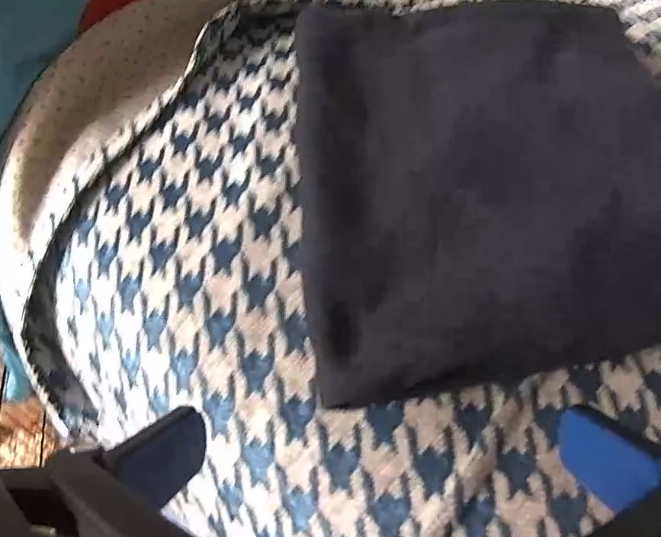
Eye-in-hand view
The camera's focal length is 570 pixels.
[INFO] the spot at pixel 402,291 depth value (cm): 19.7
[INFO] the spot at pixel 445,123 depth value (cm): 23.6
[INFO] the spot at pixel 646,462 depth value (cm): 9.0
[INFO] the spot at pixel 479,3 depth value (cm): 28.0
[INFO] the spot at pixel 169,436 depth value (cm): 11.6
[INFO] the spot at pixel 421,92 depth value (cm): 24.9
